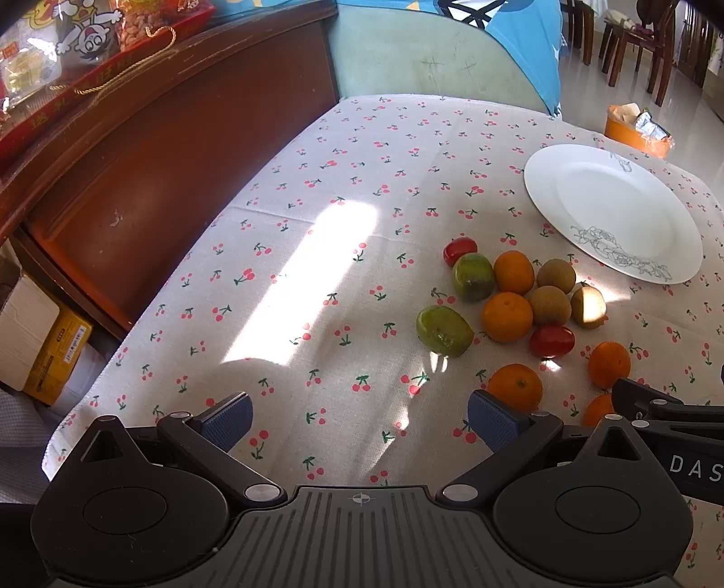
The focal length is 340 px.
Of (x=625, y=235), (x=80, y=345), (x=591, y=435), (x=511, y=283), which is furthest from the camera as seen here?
(x=80, y=345)

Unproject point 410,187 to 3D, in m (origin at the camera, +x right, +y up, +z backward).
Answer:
(0.044, 0.118, -0.298)

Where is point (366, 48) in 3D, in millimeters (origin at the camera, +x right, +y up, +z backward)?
(5, 380, -375)

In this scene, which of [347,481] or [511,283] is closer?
[347,481]

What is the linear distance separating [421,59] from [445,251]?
329mm

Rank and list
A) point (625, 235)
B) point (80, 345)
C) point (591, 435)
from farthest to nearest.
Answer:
1. point (80, 345)
2. point (625, 235)
3. point (591, 435)

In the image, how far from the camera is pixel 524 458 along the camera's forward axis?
7.1 cm

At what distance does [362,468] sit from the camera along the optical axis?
0.574 feet

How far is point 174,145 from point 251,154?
0.105m

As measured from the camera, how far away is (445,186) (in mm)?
293

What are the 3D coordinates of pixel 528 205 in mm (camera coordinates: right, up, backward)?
(149, 98, -269)

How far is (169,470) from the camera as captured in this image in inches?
2.42

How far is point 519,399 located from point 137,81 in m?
0.348

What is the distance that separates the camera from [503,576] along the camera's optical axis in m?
0.037

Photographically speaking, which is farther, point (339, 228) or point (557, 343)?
point (339, 228)

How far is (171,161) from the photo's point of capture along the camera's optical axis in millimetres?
251

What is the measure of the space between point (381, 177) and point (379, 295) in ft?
0.464

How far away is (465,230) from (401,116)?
0.762 feet

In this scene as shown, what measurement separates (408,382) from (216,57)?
1.077ft

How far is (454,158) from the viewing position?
0.319 m

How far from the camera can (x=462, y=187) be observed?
0.962 feet

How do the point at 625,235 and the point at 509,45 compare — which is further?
the point at 509,45

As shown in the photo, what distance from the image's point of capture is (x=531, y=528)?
4.6cm
